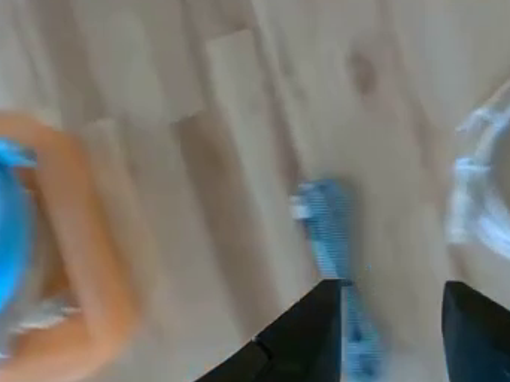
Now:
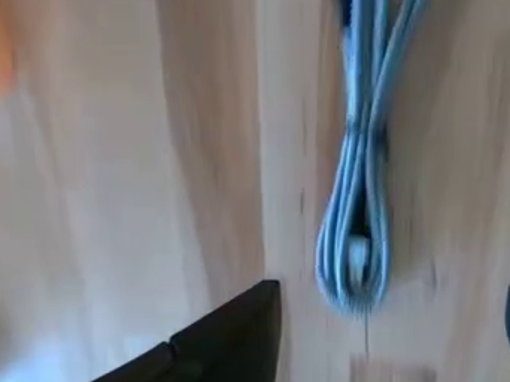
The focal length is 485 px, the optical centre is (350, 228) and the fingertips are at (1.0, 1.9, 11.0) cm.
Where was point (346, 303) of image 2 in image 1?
[365, 381]
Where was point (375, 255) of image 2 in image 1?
[371, 347]
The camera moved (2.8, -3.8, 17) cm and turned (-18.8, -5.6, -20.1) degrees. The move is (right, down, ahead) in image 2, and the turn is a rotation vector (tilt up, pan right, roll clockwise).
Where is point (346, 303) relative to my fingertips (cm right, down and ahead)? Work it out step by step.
In image 1: (365, 381)
Lens distortion: small
Corrected for the turn = (365, 381) rotated by (18.8, 5.6, 20.1) degrees = (386, 224)
Disparity in y = 224 - 303 = -79 px
Pixels from centre = 224 - 228 = -4 px
Depth = (focal length * move down - pixels from centre * move ahead) / disparity = (485 * (-3.8) - (-4) * 17) / (-79) = (-1843 - (-68)) / (-79) = -1775 / (-79) = 22.5 cm
Right of the camera = (x - centre x) * depth / focal length = (346 - 350) * 22.5 / 485 = -0.2 cm
Down from the camera = (y - centre y) * depth / focal length = (303 - 228) * 22.5 / 485 = 3.5 cm
From the fingertips = (right, down, depth) - fingertips = (-0.2, 3.5, 22.5) - (1.0, 1.9, 11.0) = (-1.2, 1.6, 11.5) cm
Between the fingers? no
